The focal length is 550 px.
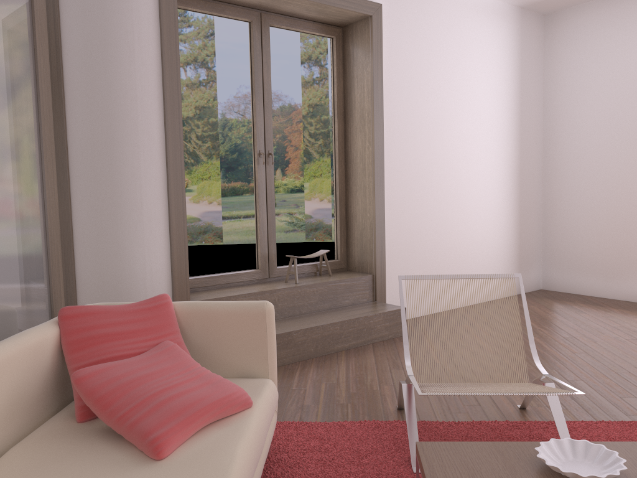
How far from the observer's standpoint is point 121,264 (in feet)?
12.3

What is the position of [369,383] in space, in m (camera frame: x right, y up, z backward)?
(0.33, -0.93, -3.56)

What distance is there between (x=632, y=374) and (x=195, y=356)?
2.86 meters

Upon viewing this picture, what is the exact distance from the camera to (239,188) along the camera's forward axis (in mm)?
4547

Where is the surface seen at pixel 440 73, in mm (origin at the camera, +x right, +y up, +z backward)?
(1200, 1622, -5417)

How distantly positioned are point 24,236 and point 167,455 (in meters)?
1.25

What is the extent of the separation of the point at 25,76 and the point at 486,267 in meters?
4.89

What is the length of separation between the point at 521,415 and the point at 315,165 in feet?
9.26

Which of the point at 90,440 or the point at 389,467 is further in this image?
the point at 389,467

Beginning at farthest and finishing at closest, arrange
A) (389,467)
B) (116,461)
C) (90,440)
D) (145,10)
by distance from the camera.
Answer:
(145,10)
(389,467)
(90,440)
(116,461)

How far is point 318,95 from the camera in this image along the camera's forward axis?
196 inches

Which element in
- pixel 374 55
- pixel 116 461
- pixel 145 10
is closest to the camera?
pixel 116 461

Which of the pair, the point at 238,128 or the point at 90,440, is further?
the point at 238,128

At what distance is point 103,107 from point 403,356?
2742 millimetres

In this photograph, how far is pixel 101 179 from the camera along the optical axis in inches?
146

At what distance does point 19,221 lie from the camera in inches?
92.2

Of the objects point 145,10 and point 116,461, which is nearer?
point 116,461

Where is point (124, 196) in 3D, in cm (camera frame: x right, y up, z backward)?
(-130, 28, -370)

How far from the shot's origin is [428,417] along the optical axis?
301cm

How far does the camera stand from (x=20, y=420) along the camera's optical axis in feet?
6.19

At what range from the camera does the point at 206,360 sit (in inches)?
97.3

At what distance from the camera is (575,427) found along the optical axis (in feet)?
9.16

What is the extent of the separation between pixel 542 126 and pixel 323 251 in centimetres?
338
